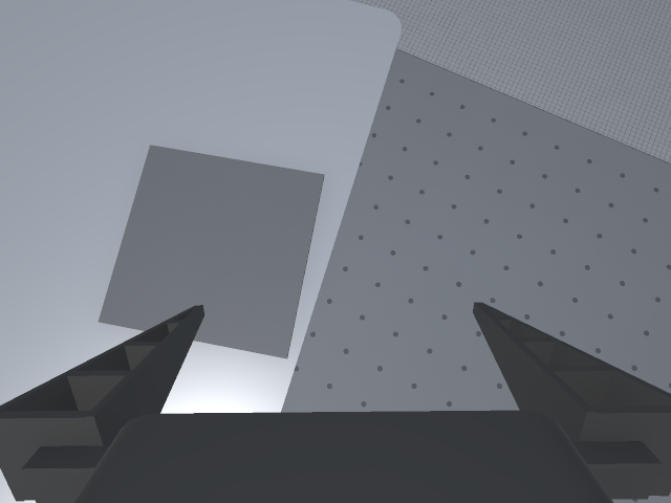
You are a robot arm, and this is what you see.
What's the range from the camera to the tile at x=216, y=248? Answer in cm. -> 17.2 centimetres.
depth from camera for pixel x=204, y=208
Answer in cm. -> It's roughly 17.5 centimetres from the lens.
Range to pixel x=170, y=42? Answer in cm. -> Roughly 19.4 centimetres from the viewpoint.
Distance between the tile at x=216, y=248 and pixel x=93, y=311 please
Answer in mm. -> Looks like 61 millimetres.
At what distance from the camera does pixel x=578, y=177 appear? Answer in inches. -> It's roughly 7.0 inches from the lens.
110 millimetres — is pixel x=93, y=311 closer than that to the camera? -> no
